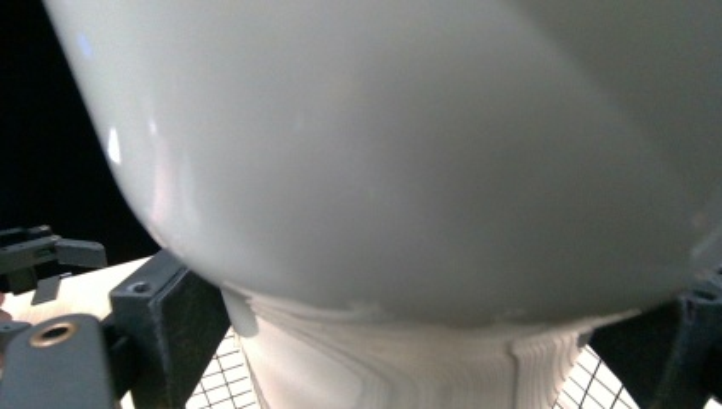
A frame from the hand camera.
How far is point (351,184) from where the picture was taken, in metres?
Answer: 0.048 metres.
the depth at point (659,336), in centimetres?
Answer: 6.3 centimetres.
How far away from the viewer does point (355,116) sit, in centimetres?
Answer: 4.5 centimetres.
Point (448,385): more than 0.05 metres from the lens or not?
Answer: Yes.
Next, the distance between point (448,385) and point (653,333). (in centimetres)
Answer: 3.7 centimetres.
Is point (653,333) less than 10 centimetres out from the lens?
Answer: Yes.
